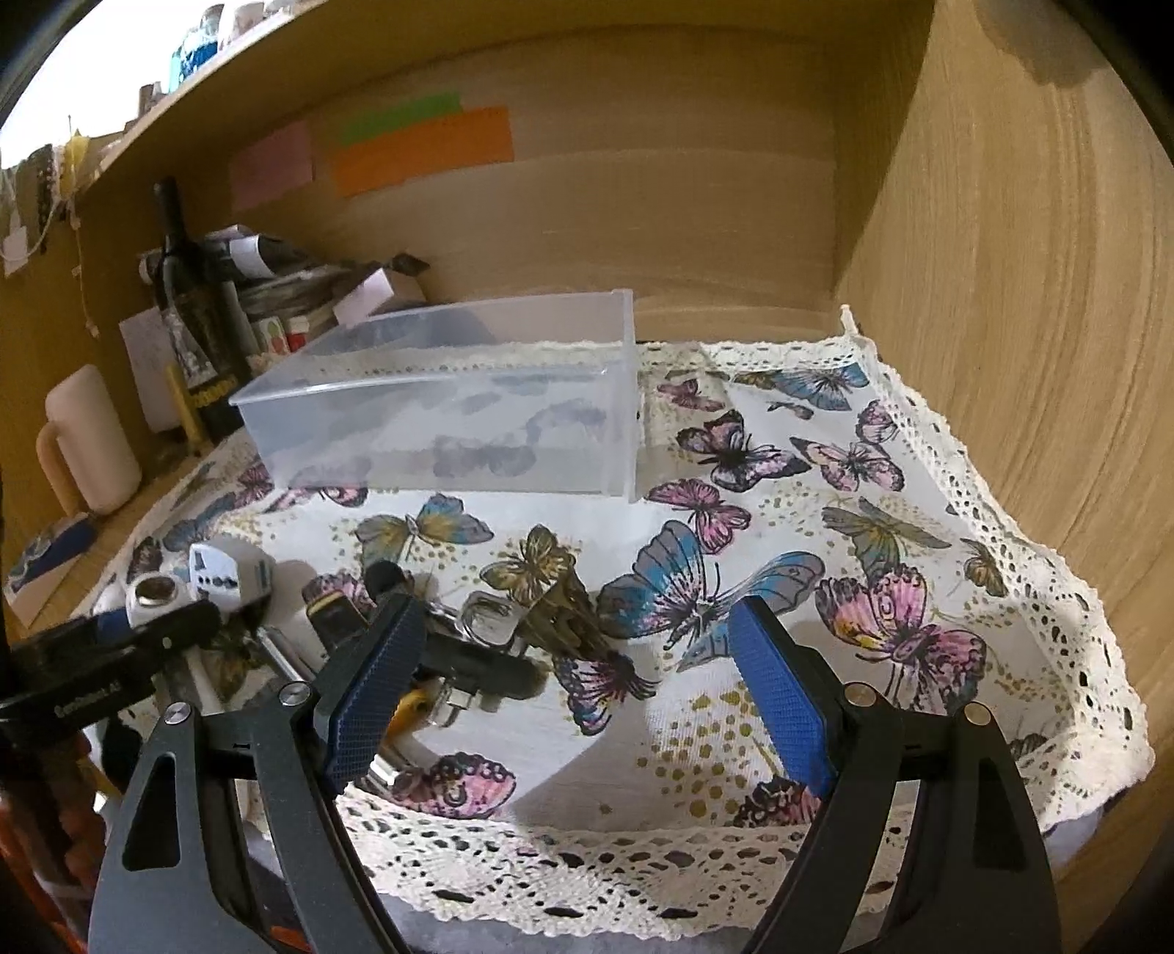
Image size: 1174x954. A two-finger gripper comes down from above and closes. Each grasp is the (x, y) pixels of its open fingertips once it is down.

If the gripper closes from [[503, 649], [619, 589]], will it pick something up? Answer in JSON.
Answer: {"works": true}

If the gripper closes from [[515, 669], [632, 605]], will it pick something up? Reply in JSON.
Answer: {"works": false, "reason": "slips"}

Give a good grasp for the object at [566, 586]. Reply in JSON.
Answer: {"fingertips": [[537, 589], [595, 657]]}

